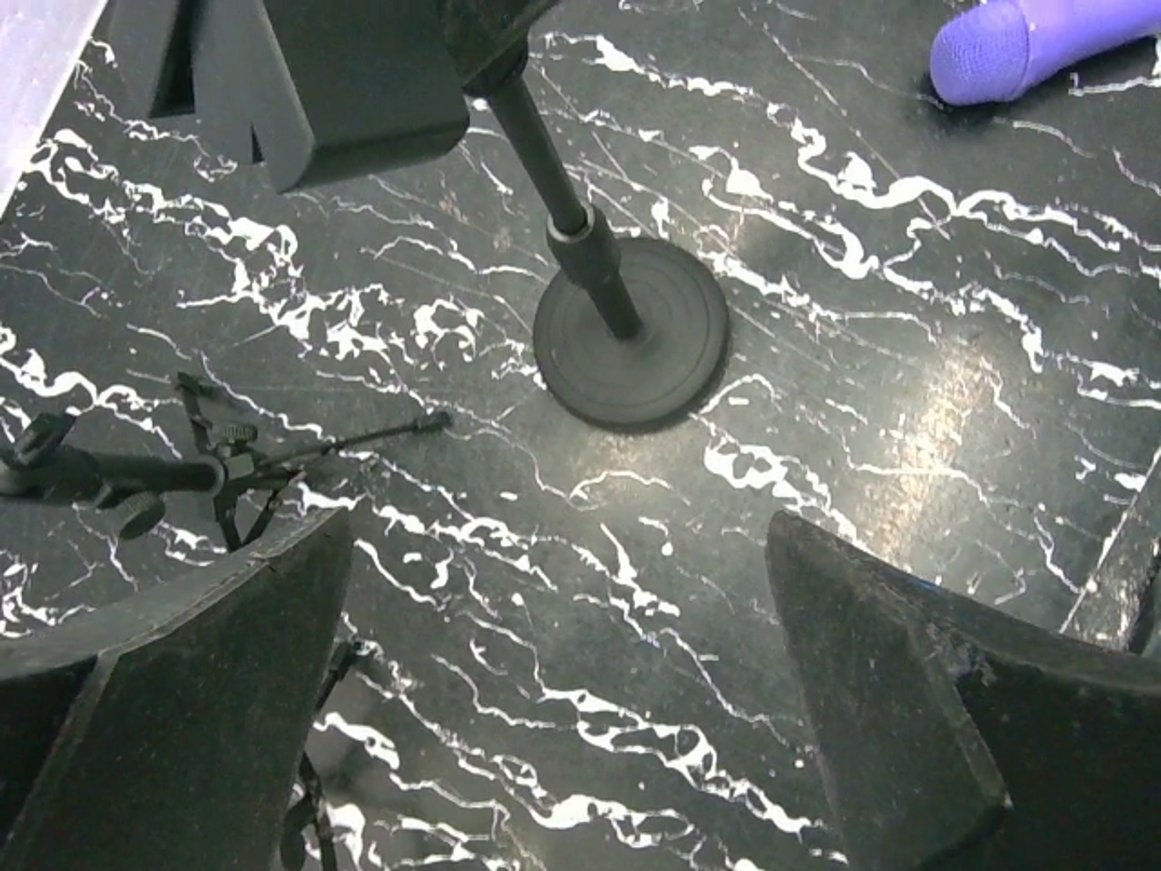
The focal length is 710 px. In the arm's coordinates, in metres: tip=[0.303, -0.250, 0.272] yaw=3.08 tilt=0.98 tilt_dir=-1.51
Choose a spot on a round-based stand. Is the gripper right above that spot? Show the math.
Round-based stand: pixel (635, 385)
Where the gripper would land: (636, 516)
Offset right in the picture ≈ 0.001 m
Offset up in the picture ≈ 0.071 m
Picture right, in the arm's axes = (cos(yaw), sin(yaw)) = (cos(3.08), sin(3.08)) = (-0.998, 0.062)
Picture up, in the arm's axes = (-sin(yaw), cos(yaw)) = (-0.062, -0.998)
Move = offset right × picture right + offset up × picture up = 0.001 × (-0.998, 0.062) + 0.071 × (-0.062, -0.998) = (-0.005, -0.071) m
Goal = tip + move = (0.303, -0.250) + (-0.005, -0.071) = (0.298, -0.321) m
Distance to move = √((-0.005)² + (-0.071)²) = 0.071 m
Lined up (within 0.02 m)? 0.071 ≥ 0.02, so no
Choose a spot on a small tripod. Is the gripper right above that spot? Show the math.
Small tripod: pixel (46, 470)
Where the gripper would land: (636, 516)
Offset right in the picture ≈ -0.199 m
Offset up in the picture ≈ 0.015 m
Picture right, in the arm's axes = (cos(yaw), sin(yaw)) = (cos(3.08), sin(3.08)) = (-0.998, 0.062)
Picture up, in the arm's axes = (-sin(yaw), cos(yaw)) = (-0.062, -0.998)
Move = offset right × picture right + offset up × picture up = -0.199 × (-0.998, 0.062) + 0.015 × (-0.062, -0.998) = (0.198, -0.027) m
Goal = tip + move = (0.303, -0.250) + (0.198, -0.027) = (0.501, -0.277) m
Distance to move = √(0.198² + (-0.027)²) = 0.200 m
Lined up (within 0.02 m)? 0.200 ≥ 0.02, so no
